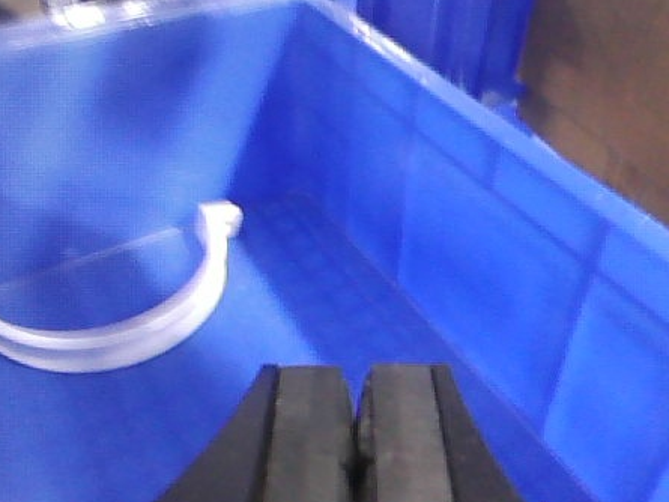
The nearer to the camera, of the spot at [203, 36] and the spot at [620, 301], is the spot at [620, 301].
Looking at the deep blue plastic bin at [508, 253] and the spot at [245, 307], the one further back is the spot at [245, 307].
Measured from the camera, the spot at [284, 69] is 46.8 centimeters away.
